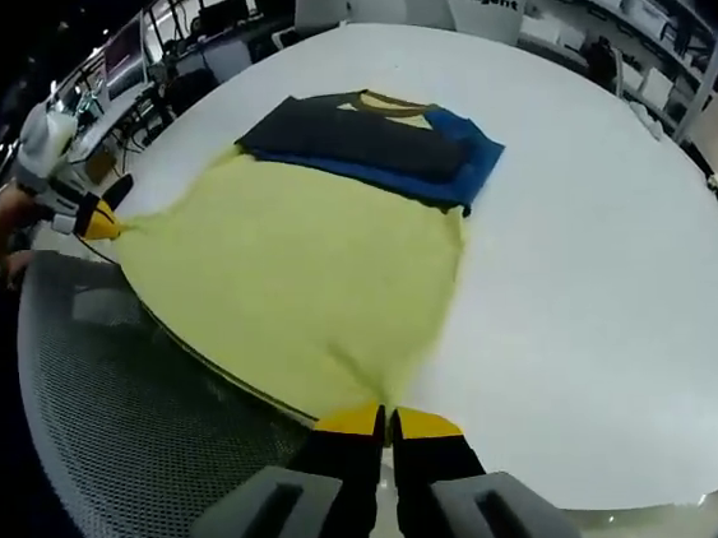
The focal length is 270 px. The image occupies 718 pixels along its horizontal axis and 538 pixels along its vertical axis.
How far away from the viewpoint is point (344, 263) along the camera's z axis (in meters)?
0.221

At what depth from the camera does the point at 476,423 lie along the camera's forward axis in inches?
6.21

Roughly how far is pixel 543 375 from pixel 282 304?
218 mm

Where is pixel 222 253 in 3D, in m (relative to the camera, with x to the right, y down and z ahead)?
(-0.132, -0.017, 0.237)

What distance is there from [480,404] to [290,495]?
163 mm

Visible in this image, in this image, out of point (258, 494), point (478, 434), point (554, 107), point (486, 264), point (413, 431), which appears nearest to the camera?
point (258, 494)

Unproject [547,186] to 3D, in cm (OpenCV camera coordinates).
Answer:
(22.5, -10.4, 25.6)

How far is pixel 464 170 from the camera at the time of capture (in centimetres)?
26.4

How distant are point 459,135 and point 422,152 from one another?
0.216 ft

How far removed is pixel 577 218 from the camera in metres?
0.232

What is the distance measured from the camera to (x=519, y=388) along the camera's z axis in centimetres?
16.4

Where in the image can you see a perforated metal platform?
[125, 422]

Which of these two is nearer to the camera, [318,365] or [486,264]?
[318,365]

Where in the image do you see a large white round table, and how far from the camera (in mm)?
(596, 256), 207 mm

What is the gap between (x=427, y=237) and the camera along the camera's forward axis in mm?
233

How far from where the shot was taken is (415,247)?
22.8cm

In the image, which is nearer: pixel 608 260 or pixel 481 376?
pixel 481 376

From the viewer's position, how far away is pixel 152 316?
0.207 metres

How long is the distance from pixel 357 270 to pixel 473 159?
0.190m
